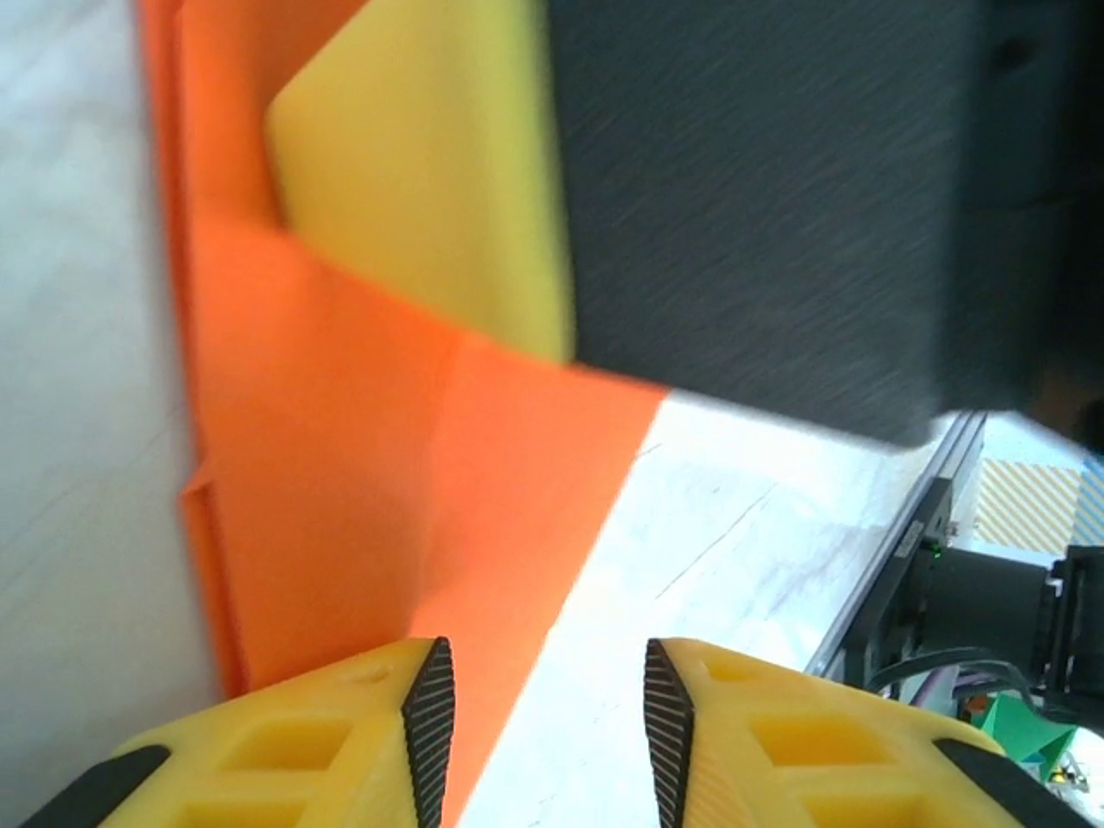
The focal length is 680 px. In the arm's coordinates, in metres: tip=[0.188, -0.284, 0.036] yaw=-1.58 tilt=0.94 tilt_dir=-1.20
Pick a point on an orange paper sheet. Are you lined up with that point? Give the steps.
Orange paper sheet: pixel (404, 478)
Going straight down, the gripper lands at: (440, 629)
Offset right in the picture ≈ -0.006 m
Offset up in the picture ≈ 0.026 m
Picture right, in the arm's axes = (cos(yaw), sin(yaw)) = (cos(-1.58), sin(-1.58)) = (-0.009, -1.000)
Picture up, in the arm's axes = (-sin(yaw), cos(yaw)) = (1.000, -0.009)
Move = offset right · picture right + offset up · picture up = -0.006 · (-0.009, -1.000) + 0.026 · (1.000, -0.009) = (0.026, 0.006) m
New position = tip + move = (0.188, -0.284) + (0.026, 0.006) = (0.214, -0.278) m
Length of the move = √(0.026² + 0.006²) = 0.027 m
Lined up (within 0.02 m)? 0.027 ≥ 0.02, so no
